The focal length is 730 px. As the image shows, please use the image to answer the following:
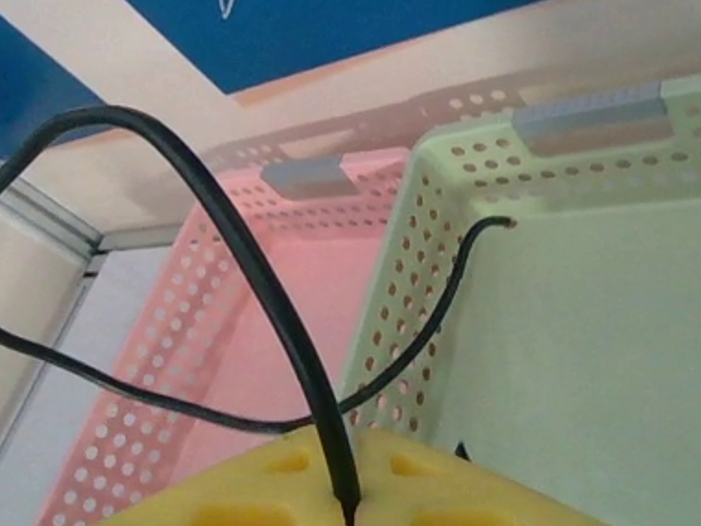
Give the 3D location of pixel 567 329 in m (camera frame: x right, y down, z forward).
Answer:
(0.120, 0.036, 0.405)

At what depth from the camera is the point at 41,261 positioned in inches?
32.98

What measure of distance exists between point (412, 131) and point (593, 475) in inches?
9.92

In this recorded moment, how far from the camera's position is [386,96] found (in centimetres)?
47.7

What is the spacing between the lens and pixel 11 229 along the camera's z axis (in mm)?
812

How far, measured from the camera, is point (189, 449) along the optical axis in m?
0.541

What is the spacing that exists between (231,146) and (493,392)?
0.305 m

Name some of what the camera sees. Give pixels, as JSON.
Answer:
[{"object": "black wire", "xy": [128, 122]}]

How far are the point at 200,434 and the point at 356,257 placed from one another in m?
0.173

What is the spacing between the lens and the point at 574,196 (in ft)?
1.418

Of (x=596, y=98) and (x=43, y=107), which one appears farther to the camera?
(x=43, y=107)

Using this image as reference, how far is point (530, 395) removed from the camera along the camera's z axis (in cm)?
39.8

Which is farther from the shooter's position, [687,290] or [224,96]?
[224,96]

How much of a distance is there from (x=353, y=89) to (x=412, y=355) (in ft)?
0.615

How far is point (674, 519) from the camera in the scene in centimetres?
32.6

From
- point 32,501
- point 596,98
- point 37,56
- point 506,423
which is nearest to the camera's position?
point 596,98

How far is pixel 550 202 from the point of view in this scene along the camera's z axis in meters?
0.443

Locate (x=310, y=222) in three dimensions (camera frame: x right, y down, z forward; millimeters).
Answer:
(-30, -32, 557)
